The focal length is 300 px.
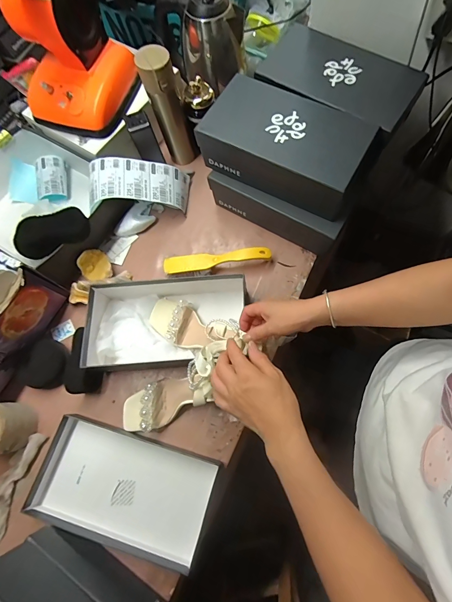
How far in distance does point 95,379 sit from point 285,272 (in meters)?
0.44

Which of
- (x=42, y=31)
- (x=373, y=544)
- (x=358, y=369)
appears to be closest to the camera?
(x=373, y=544)

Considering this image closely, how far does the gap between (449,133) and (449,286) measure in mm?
443

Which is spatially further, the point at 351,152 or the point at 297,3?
the point at 297,3

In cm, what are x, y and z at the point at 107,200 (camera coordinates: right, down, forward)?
(-24.2, -21.1, 66.8)

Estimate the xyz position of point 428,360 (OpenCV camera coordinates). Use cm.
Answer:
(28.4, 8.3, 39.4)

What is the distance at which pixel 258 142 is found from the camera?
530 millimetres

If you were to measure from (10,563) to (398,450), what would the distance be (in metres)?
0.53

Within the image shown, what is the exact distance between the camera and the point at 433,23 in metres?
0.49

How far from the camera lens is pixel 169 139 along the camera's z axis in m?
0.71

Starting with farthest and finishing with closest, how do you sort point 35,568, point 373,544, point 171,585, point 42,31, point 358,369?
point 358,369
point 42,31
point 171,585
point 35,568
point 373,544

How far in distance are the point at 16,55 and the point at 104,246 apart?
1.776 ft

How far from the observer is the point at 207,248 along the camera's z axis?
699mm

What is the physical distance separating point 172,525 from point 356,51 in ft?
3.07

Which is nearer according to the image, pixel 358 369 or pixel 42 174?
pixel 42 174

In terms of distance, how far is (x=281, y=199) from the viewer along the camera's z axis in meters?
0.60

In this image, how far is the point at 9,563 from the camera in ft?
1.45

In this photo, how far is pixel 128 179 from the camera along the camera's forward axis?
66.5 centimetres

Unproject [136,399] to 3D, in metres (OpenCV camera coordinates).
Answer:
(-0.164, 0.189, 0.603)

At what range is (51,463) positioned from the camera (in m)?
0.59

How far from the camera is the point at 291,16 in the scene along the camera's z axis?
772 millimetres

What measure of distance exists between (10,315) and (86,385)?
0.18m

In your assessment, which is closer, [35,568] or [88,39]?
[35,568]
